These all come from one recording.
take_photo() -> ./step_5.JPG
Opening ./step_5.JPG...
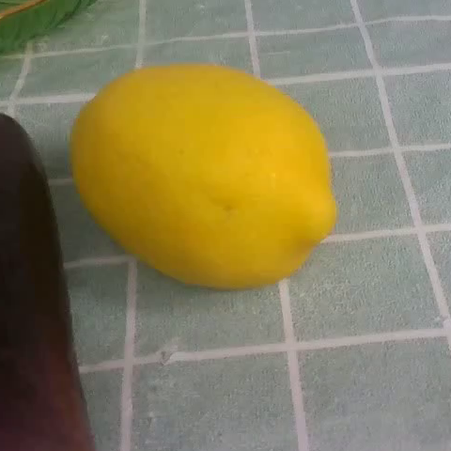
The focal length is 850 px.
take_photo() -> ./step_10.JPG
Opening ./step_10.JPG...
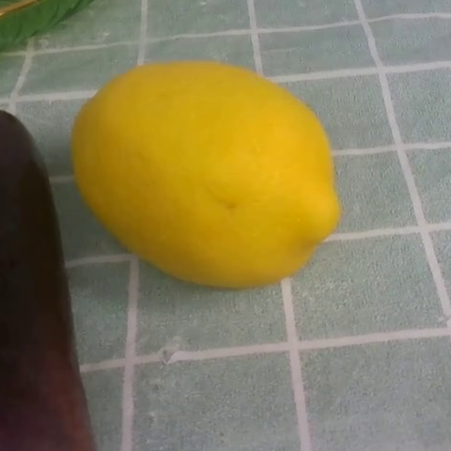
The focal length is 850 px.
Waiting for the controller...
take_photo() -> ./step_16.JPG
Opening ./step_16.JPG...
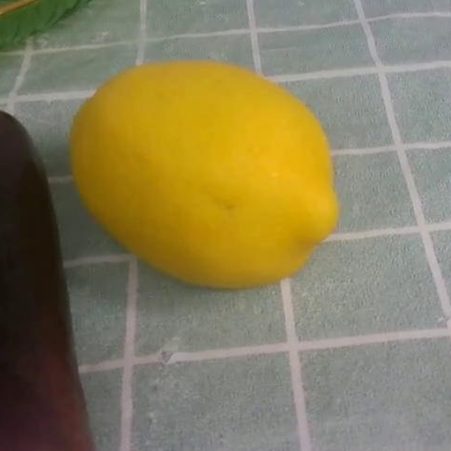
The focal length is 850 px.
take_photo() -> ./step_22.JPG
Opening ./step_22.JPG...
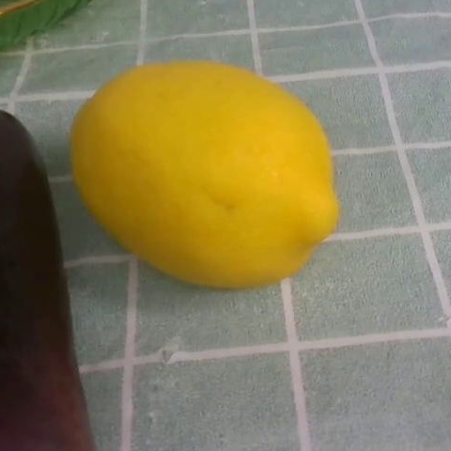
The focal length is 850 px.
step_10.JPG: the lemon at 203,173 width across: 79 mm
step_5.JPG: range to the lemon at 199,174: 235 mm
